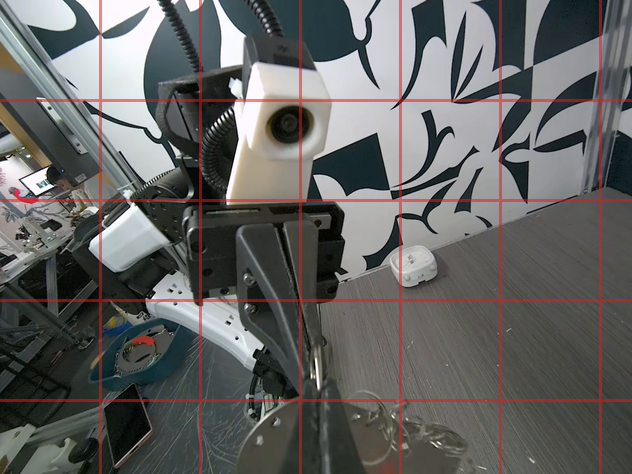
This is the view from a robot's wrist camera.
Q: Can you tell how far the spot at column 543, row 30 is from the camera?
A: 50.9 centimeters
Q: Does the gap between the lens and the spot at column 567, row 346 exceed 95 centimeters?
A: no
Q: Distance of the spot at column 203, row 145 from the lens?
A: 17.0 centimeters
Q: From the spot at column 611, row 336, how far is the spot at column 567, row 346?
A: 5.8 centimeters
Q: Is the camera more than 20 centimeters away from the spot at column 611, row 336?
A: yes
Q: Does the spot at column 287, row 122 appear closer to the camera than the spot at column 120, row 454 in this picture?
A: yes
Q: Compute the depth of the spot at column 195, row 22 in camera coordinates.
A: 47.9 centimeters
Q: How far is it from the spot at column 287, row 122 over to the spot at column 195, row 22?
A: 52.0 centimeters
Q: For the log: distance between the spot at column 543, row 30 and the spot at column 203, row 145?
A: 69.0 centimeters
